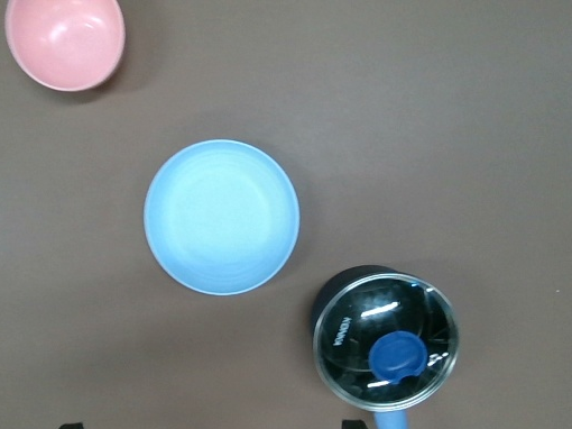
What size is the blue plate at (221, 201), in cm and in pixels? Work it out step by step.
Physical span ≈ 20.0 cm
Opposite edges: (222, 140), (222, 294)
Apparent span = 294 - 140 = 154 px
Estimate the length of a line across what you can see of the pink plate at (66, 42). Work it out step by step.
Physical span ≈ 13.6 cm
Opposite edges: (9, 45), (123, 45)
Apparent span = 123 - 9 = 114 px
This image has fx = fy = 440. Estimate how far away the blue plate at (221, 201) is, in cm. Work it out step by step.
Depth = focal length * physical span / apparent span = 440 * 20.0 / 154 = 57.1 cm
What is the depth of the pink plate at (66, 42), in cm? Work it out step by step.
Depth = focal length * physical span / apparent span = 440 * 13.6 / 114 = 52.5 cm
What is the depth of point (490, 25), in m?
0.530
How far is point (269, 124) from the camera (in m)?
0.562
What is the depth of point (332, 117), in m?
0.557
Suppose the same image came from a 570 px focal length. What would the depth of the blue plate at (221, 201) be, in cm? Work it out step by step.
Depth = focal length * physical span / apparent span = 570 * 20.0 / 154 = 74.0 cm
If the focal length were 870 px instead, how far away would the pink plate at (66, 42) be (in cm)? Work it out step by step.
Depth = focal length * physical span / apparent span = 870 * 13.6 / 114 = 103.8 cm
